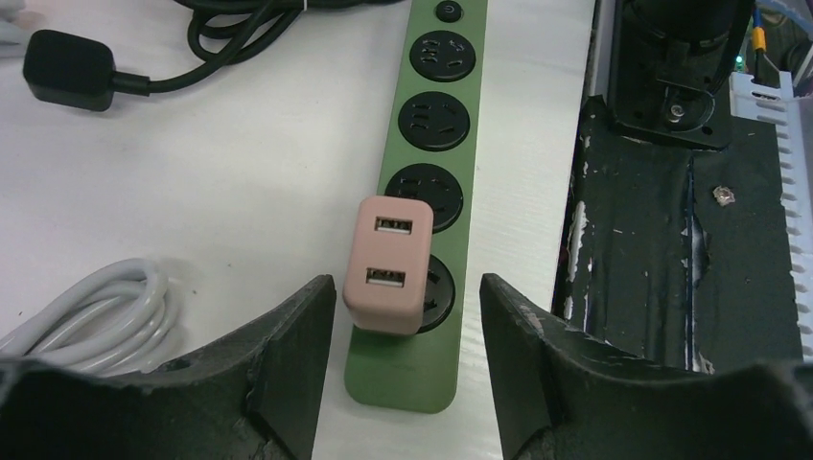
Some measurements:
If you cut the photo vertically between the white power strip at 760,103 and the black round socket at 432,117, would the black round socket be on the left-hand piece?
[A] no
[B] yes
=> B
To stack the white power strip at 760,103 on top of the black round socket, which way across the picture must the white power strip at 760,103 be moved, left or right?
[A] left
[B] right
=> A
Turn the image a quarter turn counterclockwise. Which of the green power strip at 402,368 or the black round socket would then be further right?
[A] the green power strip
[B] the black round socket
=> A
